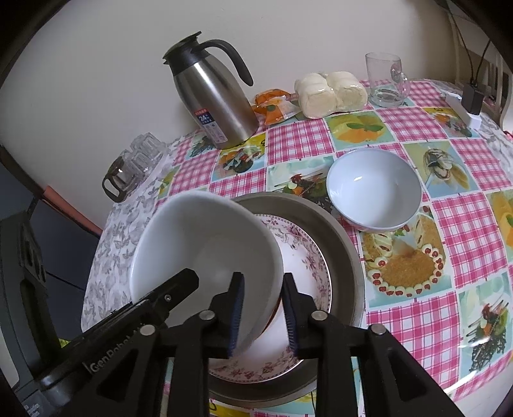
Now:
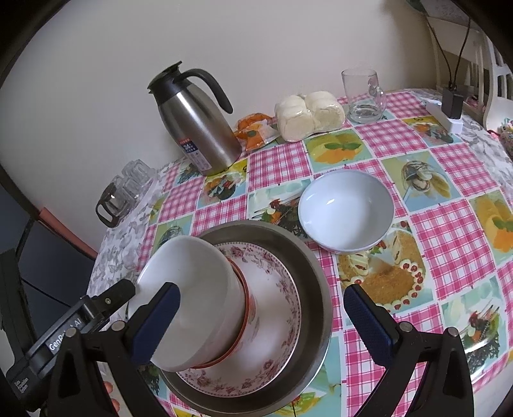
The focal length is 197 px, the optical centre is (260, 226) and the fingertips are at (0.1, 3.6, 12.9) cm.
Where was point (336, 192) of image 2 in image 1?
[363, 170]
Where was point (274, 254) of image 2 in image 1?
[303, 228]
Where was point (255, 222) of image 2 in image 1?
[280, 194]
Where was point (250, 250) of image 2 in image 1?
[275, 223]
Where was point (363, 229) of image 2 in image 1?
[390, 209]
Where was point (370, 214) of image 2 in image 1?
[397, 195]
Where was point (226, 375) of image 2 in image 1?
[243, 358]
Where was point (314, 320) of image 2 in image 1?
[342, 300]
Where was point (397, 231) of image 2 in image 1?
[420, 215]
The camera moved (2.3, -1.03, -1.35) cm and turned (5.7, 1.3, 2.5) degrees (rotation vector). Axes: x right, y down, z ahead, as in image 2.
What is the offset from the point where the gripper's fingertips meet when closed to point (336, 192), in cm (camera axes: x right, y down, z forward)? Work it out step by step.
Match in image 1: (363, 170)
Lens distortion: too large to triangulate
Depth by eye ≈ 24.6 cm
Right of the camera ≈ 10.2 cm
Down from the camera ≈ -4.5 cm
Offset = (right, down, depth) − fingertips = (10.2, -4.5, 24.6) − (0.1, 3.6, 12.9) = (10.1, -8.1, 11.7) cm
Would closing now pinch that exact spot? no
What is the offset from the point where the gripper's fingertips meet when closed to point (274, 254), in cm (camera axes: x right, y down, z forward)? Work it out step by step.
Match in image 1: (303, 228)
Lens distortion: small
With the camera's turn undone = (303, 228) rotated by (-5.7, -1.3, -2.5) degrees = (299, 246)
Parallax in x = 299 − 274 = 25 px
Pixels from centre = 299 − 260 = 39 px
Depth = (focal length × move right − pixels from centre × move ahead) ÷ parallax = (197 × 2.3 − 39 × (-1.35)) ÷ 25 = (453.1 − (-52.65)) ÷ 25 = 505.75 ÷ 25 = 20.2 cm
Right of the camera = (x − centre x) × depth ÷ focal length = (274 − 260) × 20.2 ÷ 197 = 1.4 cm
Down from the camera = (y − centre y) × depth ÷ focal length = (254 − 226) × 20.2 ÷ 197 = 2.9 cm
Offset = (right, down, depth) − fingertips = (1.4, 2.9, 20.2) − (0.1, 3.6, 12.9) = (1.3, -0.7, 7.3) cm
Would closing now pinch that exact spot? no
